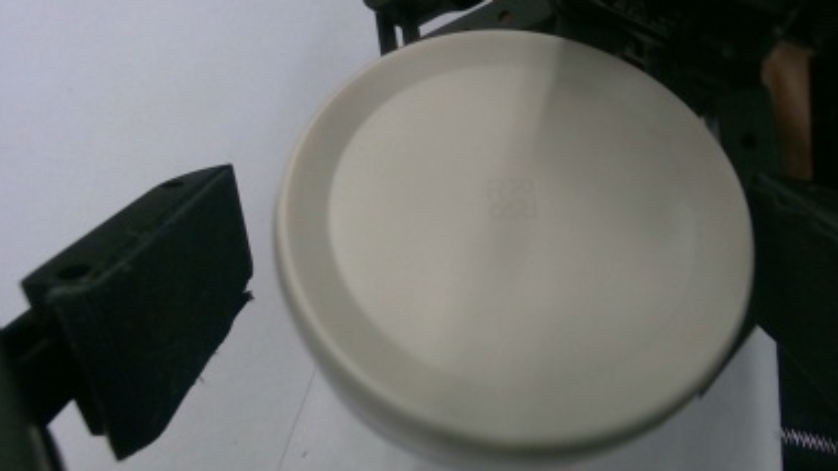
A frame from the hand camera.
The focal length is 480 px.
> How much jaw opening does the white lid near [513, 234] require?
0.077 m.
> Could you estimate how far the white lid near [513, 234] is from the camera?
0.078 m.
